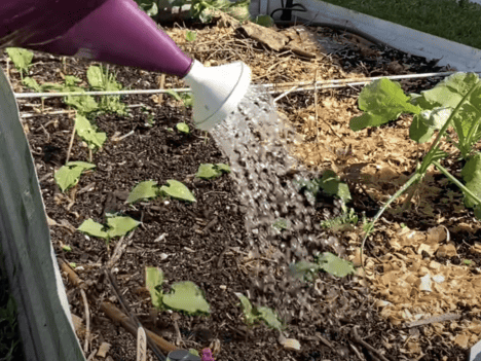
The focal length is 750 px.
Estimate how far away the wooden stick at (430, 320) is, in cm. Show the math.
Edges: (406, 324), (460, 315)
True size ≈ 10.2 cm
Apparent size = √((460 - 406)² + (324 - 315)²) = 55 px
Depth = focal length · true size / apparent size = 750 · 10.2 / 55 = 139.1 cm
